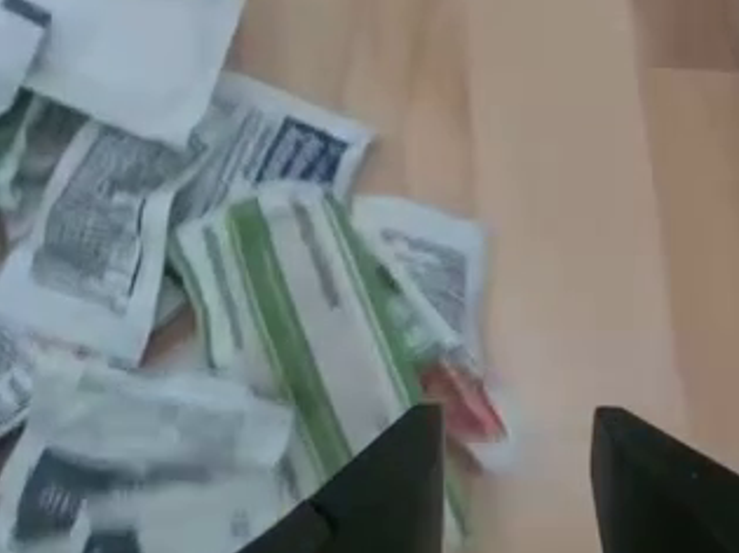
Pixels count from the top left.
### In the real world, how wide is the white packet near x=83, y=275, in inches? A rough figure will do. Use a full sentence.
To grasp the white packet near x=83, y=275, the gripper must open about 1 in.

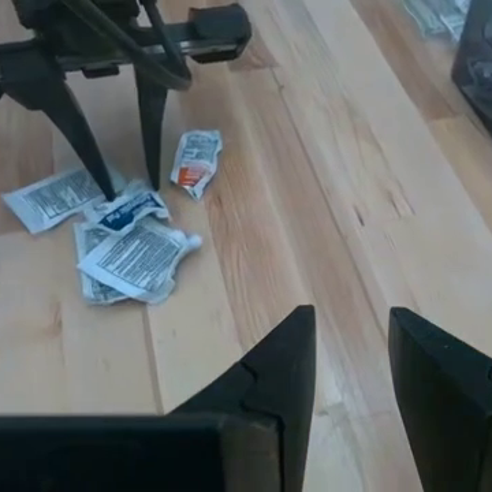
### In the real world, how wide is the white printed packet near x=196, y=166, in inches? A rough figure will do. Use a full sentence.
To grasp the white printed packet near x=196, y=166, the gripper must open about 1 in.

